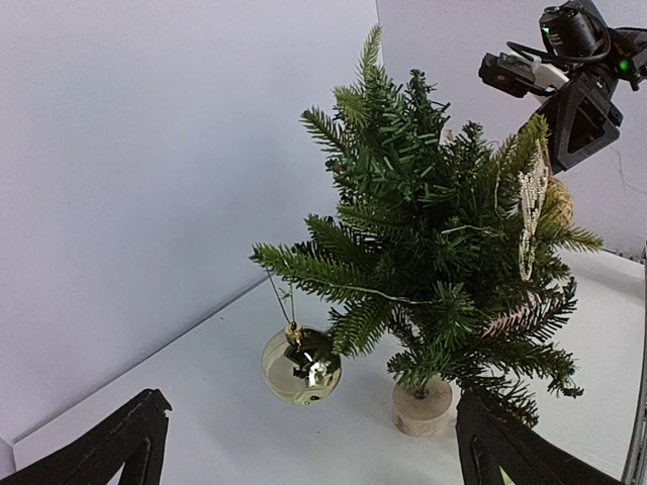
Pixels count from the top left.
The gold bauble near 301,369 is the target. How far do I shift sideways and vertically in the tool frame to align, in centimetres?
To line the gripper up with the gold bauble near 301,369 in its own frame, it should move 0.8 centimetres left and 8.4 centimetres down.

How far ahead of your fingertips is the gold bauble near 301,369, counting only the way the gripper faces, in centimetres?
The forward offset of the gold bauble near 301,369 from the gripper's fingertips along the gripper's axis is 9.7 centimetres.

